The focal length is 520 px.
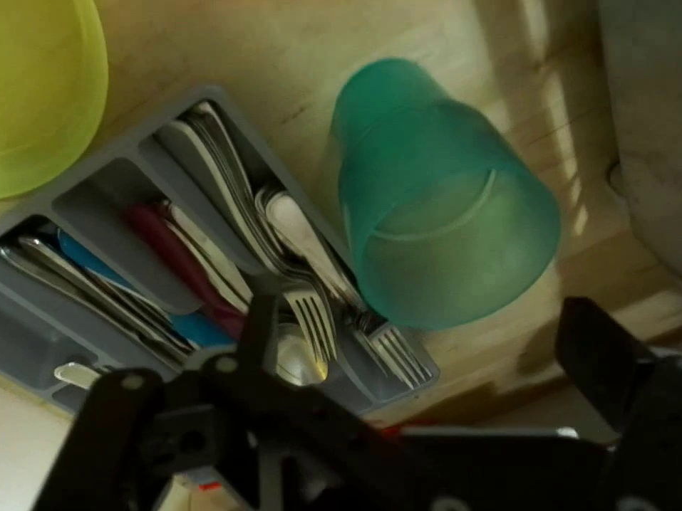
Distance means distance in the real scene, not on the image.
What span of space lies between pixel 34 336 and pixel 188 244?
0.149 m

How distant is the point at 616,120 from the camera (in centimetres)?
28.7

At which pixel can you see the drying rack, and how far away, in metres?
(655, 142), 0.258 metres

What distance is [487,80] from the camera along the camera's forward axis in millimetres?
322

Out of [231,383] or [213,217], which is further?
[213,217]

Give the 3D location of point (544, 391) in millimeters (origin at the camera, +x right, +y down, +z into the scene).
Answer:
(213, 143, 560)

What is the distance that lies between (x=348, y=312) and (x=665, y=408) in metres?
0.317

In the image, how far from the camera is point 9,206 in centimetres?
32.4

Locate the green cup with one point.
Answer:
(427, 162)

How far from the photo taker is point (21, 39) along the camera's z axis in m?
0.261

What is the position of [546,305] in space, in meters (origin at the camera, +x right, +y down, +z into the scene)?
(0.181, 0.044, 0.470)

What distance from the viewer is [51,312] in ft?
1.090

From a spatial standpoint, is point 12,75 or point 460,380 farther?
point 460,380

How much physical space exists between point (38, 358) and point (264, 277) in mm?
181

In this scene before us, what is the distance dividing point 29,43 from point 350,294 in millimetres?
251

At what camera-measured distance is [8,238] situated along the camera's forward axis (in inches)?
11.94

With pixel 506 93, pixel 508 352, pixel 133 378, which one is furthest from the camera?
pixel 508 352

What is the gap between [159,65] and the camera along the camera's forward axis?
0.928ft

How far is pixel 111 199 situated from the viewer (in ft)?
1.053
